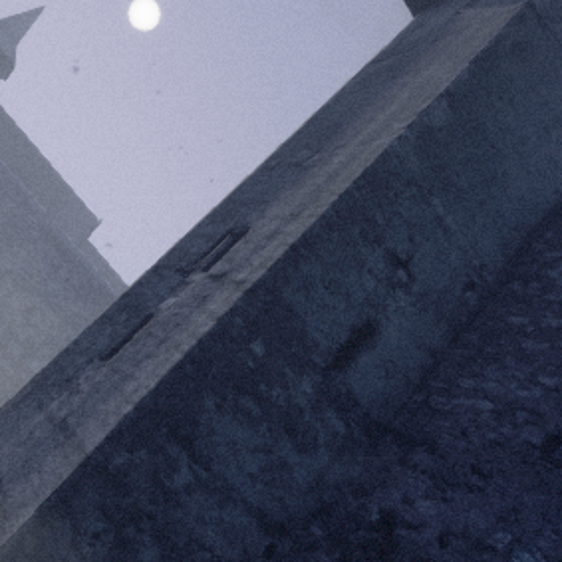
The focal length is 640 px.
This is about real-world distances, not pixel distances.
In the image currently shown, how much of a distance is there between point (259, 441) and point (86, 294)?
2548cm

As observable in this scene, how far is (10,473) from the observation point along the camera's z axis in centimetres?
673

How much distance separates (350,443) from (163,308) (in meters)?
2.67

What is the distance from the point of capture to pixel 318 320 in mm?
7290

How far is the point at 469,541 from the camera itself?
6.20 metres

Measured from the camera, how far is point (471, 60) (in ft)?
27.1

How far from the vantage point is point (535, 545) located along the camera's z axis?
585 centimetres

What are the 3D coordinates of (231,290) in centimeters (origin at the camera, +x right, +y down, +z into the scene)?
(-59, 9, 707)

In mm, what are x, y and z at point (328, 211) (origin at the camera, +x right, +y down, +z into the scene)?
(483, -808, 7275)

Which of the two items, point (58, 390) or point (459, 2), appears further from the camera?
point (459, 2)

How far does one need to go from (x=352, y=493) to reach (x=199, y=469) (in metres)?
1.79

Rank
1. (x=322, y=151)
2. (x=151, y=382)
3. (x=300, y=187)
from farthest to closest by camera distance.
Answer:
(x=322, y=151) → (x=300, y=187) → (x=151, y=382)

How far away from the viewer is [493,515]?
626cm

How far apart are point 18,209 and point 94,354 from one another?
23.7 meters

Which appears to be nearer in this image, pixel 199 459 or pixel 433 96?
pixel 199 459

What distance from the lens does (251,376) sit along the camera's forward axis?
688 cm

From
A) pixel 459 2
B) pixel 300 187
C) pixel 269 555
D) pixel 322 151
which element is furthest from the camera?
pixel 459 2

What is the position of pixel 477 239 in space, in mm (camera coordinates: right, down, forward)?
(2373, -571, 8473)

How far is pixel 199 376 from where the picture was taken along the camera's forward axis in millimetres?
6564

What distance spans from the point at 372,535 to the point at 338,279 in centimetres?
261

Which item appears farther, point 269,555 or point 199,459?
point 269,555

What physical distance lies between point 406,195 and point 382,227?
0.52m

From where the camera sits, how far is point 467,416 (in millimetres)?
7352
